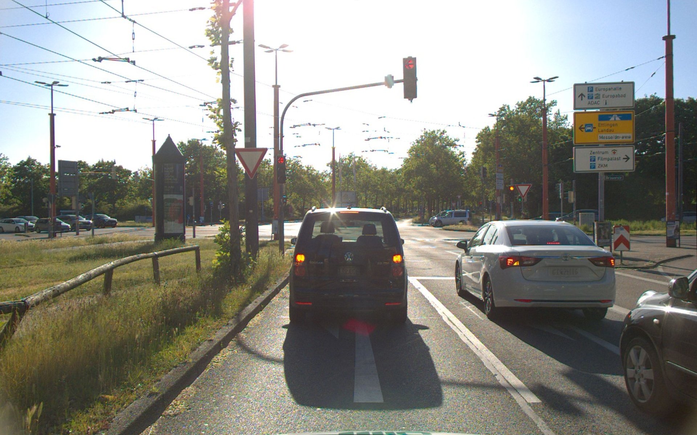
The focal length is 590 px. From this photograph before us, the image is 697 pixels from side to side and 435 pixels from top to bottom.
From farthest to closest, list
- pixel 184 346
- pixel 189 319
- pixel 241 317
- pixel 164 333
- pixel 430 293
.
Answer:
pixel 430 293
pixel 241 317
pixel 189 319
pixel 164 333
pixel 184 346

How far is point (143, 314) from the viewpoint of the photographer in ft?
24.3

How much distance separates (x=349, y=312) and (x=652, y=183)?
66.0 metres

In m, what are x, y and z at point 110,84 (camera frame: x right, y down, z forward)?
(-9.21, -4.66, 22.12)

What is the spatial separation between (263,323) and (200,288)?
6.46 feet

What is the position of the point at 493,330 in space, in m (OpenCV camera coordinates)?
(1.91, 1.52, 8.01)

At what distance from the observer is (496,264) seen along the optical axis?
8.81 m

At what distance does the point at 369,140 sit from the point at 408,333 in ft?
77.2

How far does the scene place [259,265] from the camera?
13.7m

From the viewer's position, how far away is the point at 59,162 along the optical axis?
52664 mm

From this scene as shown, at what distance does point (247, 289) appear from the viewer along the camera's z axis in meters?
10.4

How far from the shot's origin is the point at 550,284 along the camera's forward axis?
26.5 feet

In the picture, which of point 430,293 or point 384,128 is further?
point 384,128

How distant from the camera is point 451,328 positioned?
8070mm

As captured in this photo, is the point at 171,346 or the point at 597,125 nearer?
the point at 171,346

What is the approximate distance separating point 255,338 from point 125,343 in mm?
1795

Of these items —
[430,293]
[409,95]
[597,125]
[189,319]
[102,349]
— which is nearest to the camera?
[102,349]

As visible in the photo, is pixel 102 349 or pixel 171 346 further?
pixel 171 346

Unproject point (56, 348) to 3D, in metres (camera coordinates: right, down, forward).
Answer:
(-2.54, 1.10, 5.00)

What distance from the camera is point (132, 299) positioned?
7823mm

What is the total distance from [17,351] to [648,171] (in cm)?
6936

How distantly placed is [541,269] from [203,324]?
463 centimetres

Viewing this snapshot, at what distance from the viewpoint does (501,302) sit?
8599 millimetres
